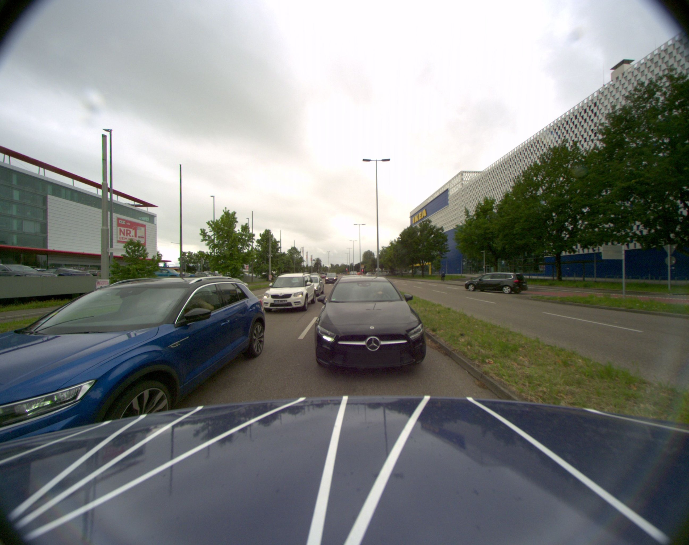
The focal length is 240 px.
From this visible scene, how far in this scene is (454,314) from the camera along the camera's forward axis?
8253 mm

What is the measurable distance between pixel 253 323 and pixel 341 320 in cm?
169

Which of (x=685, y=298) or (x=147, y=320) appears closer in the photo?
(x=147, y=320)

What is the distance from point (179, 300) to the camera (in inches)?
121

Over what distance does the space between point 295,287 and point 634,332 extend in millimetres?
10974

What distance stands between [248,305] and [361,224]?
164ft

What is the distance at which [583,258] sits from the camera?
3878cm

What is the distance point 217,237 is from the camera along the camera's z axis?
31.3 m

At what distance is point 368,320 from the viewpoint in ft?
12.6

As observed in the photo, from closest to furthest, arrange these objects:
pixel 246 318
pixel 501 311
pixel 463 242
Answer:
1. pixel 246 318
2. pixel 501 311
3. pixel 463 242

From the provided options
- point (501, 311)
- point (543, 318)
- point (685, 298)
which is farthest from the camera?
point (685, 298)

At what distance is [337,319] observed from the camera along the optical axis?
13.4 feet

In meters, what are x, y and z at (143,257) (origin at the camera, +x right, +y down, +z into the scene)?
(-15.24, -1.36, 18.22)

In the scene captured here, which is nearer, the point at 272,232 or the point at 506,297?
the point at 506,297

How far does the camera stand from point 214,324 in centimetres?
339

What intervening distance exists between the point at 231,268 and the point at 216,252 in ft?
11.0

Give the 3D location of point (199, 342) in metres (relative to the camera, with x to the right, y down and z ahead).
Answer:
(-1.76, 0.80, 2.90)

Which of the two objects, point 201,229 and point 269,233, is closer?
point 201,229

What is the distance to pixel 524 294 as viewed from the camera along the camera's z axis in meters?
18.9

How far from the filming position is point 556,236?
27706 millimetres

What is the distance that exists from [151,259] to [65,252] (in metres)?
66.2

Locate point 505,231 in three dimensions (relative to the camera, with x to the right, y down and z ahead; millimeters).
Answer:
(20993, -5742, 31853)

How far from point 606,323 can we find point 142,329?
40.4ft
